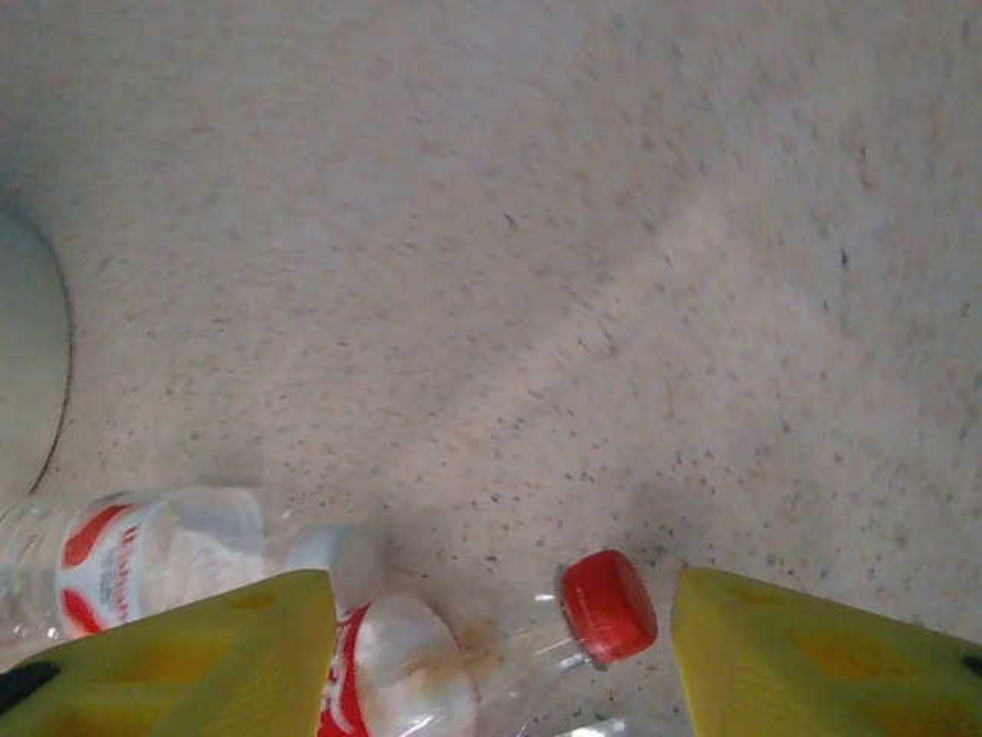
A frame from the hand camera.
Prompt: Which side of the red-capped bottle at pixel (421, 668), left or right as the camera sees it, would you poke so that it slides closer to the round red cap at pixel (608, 605)?
Response: Left.

Prompt: If this photo were printed on thin paper and viewed through the back against a light, would the red-capped bottle at pixel (421, 668) appear to the right or left of the round red cap at pixel (608, 605)?
Response: Right.

